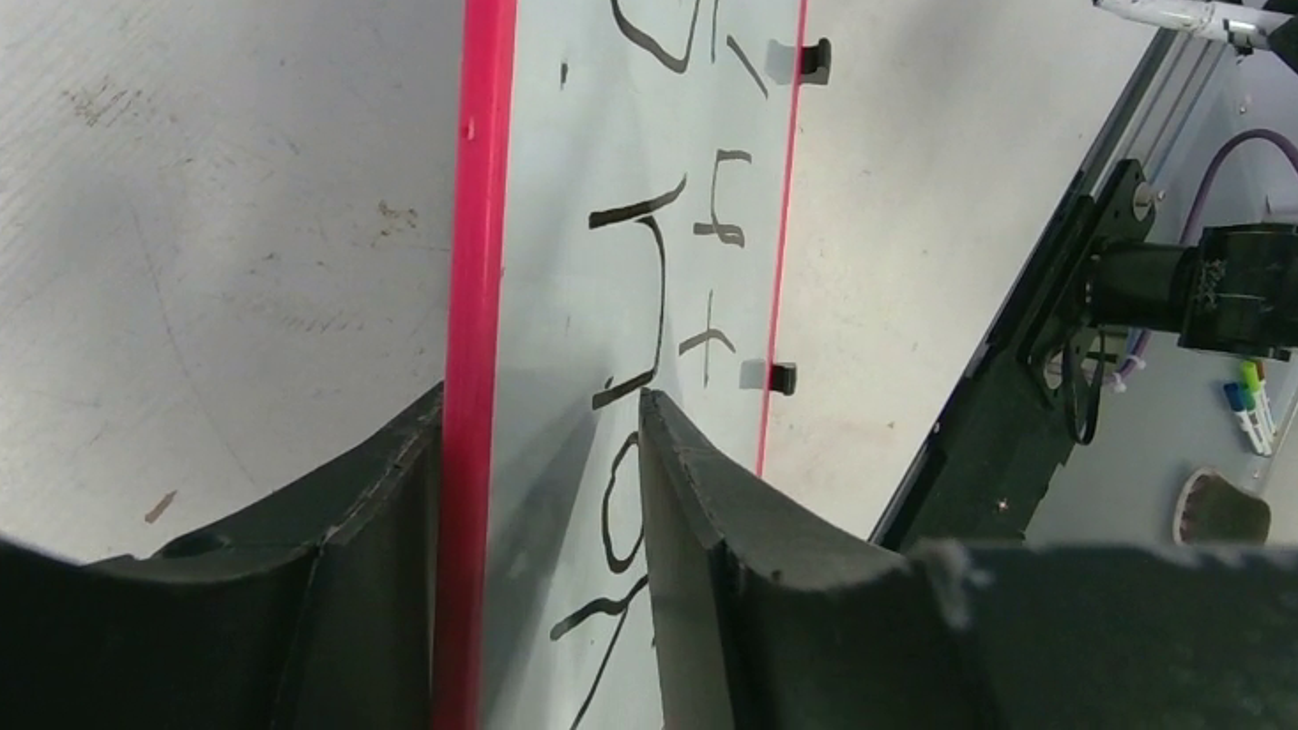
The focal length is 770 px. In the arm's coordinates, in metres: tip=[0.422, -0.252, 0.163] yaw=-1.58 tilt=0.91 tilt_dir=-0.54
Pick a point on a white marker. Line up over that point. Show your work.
White marker: at (1219, 22)
Going straight down, the gripper lands at: (551, 402)
Error right in the picture: about 0.203 m
Error up in the picture: about 0.092 m
Picture right, in the arm's axes = (cos(yaw), sin(yaw)) = (cos(-1.58), sin(-1.58)) = (-0.009, -1.000)
Picture up, in the arm's axes = (-sin(yaw), cos(yaw)) = (1.000, -0.009)
Move = error right * picture right + error up * picture up = 0.203 * (-0.009, -1.000) + 0.092 * (1.000, -0.009) = (0.090, -0.204) m
Target = tip + move = (0.422, -0.252) + (0.090, -0.204) = (0.512, -0.456) m
Distance to move = sqrt(0.090^2 + (-0.204)^2) = 0.223 m
Already lined up (within 0.02 m)? 0.223 >= 0.02, so no
